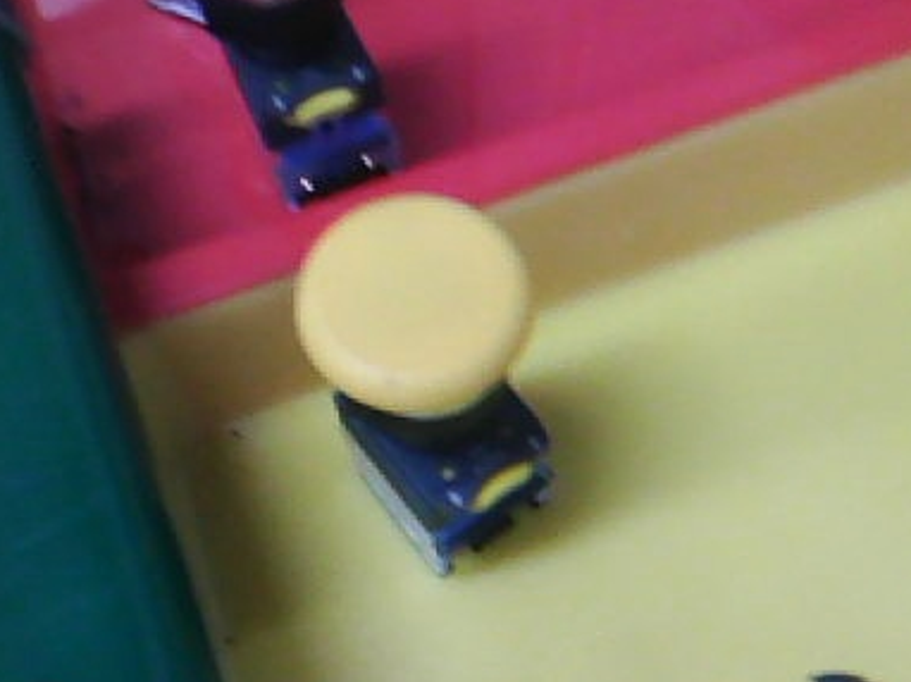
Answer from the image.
> To get to the yellow-capped button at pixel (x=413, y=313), must the yellow tray at pixel (x=864, y=373) move right or left in the picture? Format: JSON
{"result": "left"}
> Estimate the width of the yellow-capped button: is it above 62mm? Format: JSON
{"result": false}
